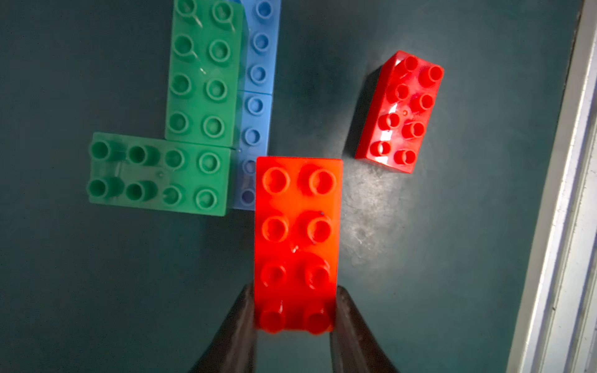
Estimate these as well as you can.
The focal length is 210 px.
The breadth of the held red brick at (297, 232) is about 3 centimetres.
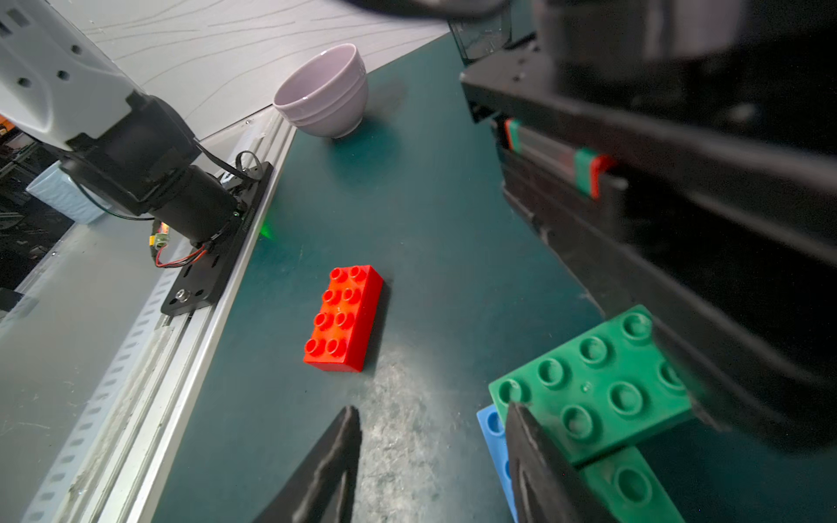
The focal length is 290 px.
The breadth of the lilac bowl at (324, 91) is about 11 centimetres.
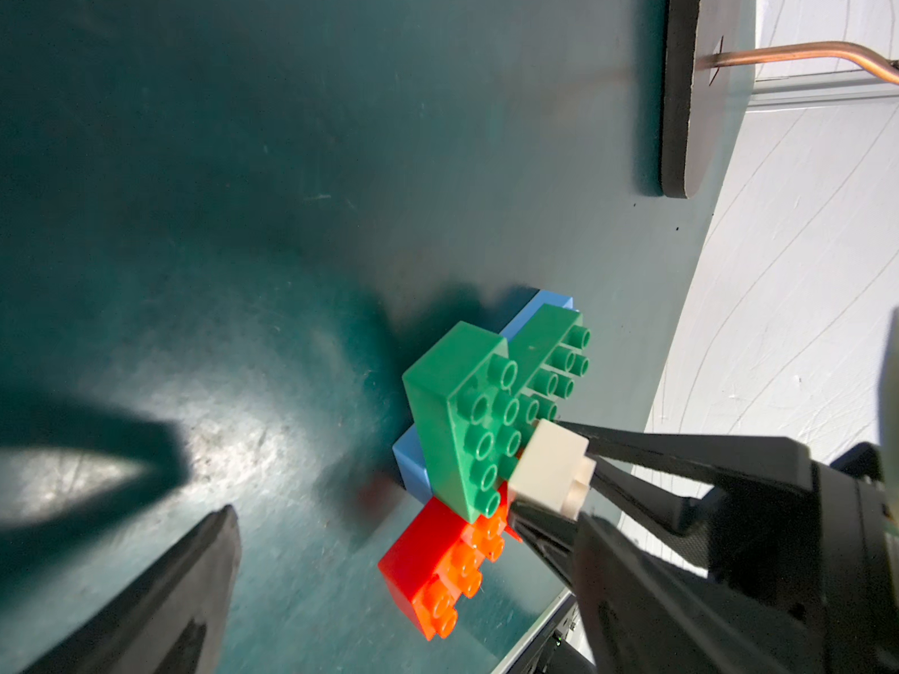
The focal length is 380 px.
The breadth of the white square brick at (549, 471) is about 3 centimetres.
